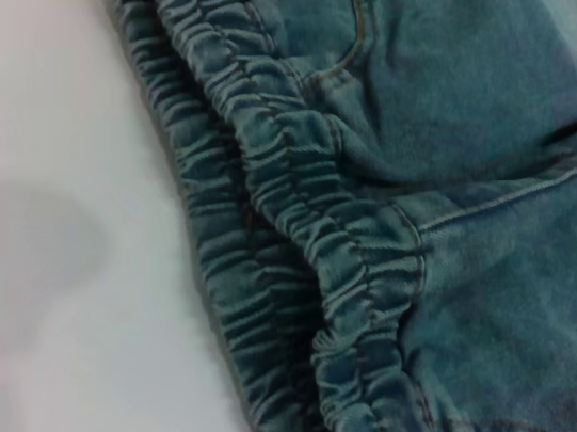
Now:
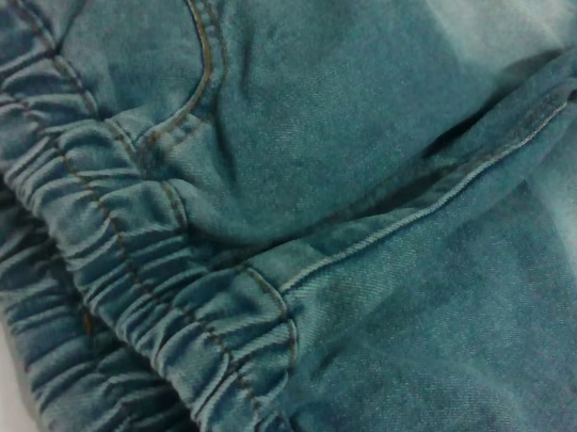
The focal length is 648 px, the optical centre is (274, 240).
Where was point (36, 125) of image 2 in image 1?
[230, 51]
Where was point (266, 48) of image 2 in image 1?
[410, 28]
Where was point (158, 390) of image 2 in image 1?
[299, 286]
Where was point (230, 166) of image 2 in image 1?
[375, 117]
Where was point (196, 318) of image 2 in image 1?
[345, 229]
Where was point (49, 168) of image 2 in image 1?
[239, 84]
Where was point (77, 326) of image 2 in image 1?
[241, 221]
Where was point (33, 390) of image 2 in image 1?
[202, 263]
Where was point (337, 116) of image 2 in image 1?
[469, 93]
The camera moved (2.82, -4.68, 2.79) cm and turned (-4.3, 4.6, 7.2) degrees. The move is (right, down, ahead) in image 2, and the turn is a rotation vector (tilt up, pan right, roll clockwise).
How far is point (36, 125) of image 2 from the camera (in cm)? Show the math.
In image 1: (230, 51)
Lens distortion: small
With the camera's turn undone = (230, 51) rotated by (4.3, -4.6, -7.2) degrees = (148, 5)
Shift in y = 5 - 125 = -120 px
Pixels from centre = 5 - 240 = -235 px
Depth = (focal length × move down - pixels from centre × move ahead) / shift = (648 × (-4.68) - (-235) × 2.79) / (-120) = (-3032.64 - (-655.65)) / (-120) = -2376.99 / (-120) = 19.8 cm
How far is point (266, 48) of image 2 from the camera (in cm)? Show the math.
In image 1: (410, 28)
Lens distortion: small
With the camera's turn undone = (410, 28) rotated by (4.3, -4.6, -7.2) degrees = (329, -37)
Shift in y = -37 - 48 = -85 px
Pixels from centre = -37 - 240 = -277 px
Depth = (focal length × move down - pixels from centre × move ahead) / shift = (648 × (-4.68) - (-277) × 2.79) / (-85) = (-3032.64 - (-772.83)) / (-85) = -2259.81 / (-85) = 26.6 cm
